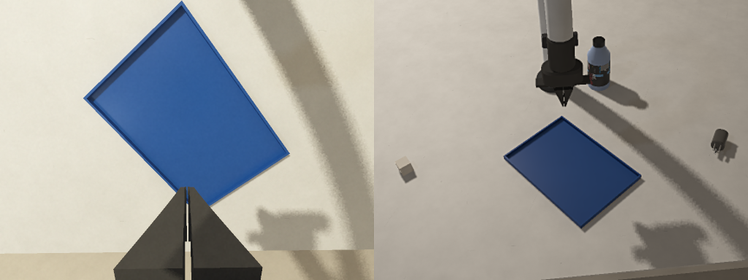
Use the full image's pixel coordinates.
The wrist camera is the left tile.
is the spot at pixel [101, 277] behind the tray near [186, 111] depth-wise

Yes.

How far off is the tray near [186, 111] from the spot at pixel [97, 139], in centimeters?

Around 14.7 cm.

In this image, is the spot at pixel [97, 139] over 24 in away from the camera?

No.

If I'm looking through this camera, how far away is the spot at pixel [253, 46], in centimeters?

Approximately 25.1 cm.

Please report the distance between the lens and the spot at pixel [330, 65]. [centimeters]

About 25.8 cm from the camera.

